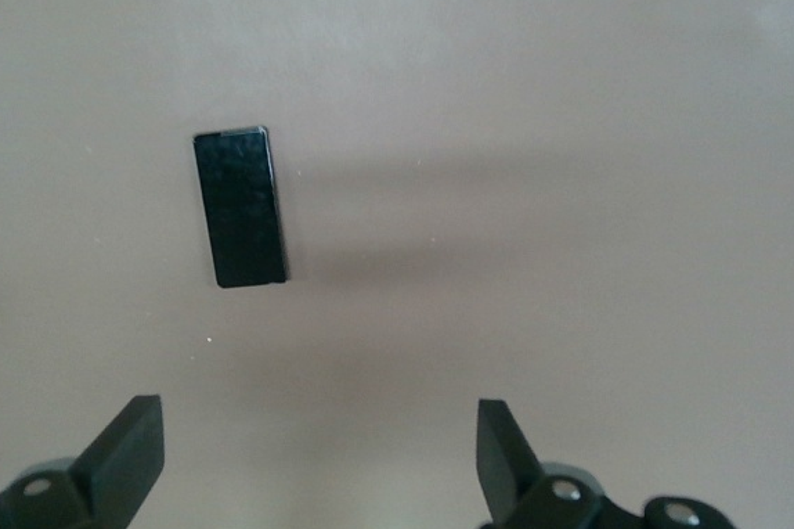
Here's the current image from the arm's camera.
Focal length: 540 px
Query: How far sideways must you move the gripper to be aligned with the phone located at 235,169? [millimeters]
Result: The off-center distance of the phone located at 235,169 from the gripper centerline is 106 millimeters to the left.
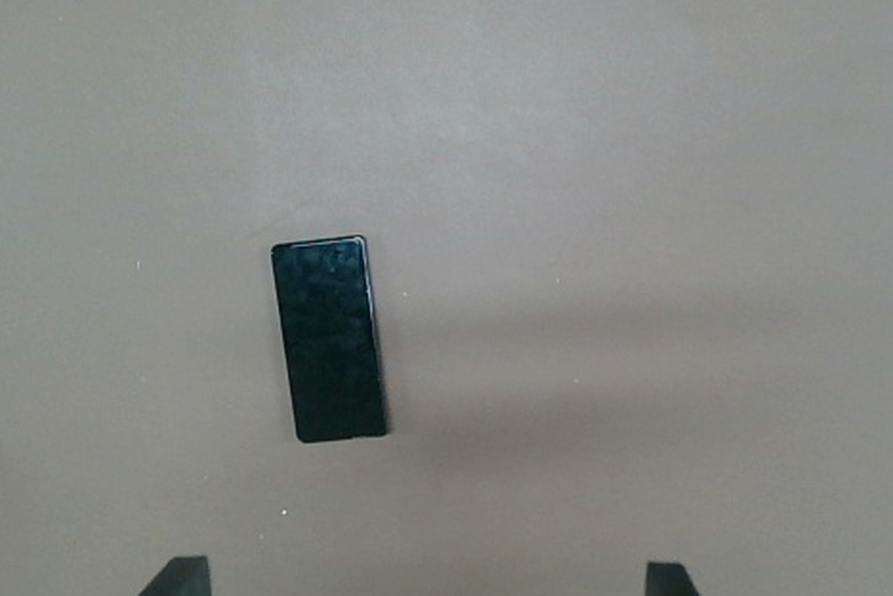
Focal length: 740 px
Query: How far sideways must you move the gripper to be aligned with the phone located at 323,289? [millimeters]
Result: The off-center distance of the phone located at 323,289 from the gripper centerline is 108 millimeters to the left.
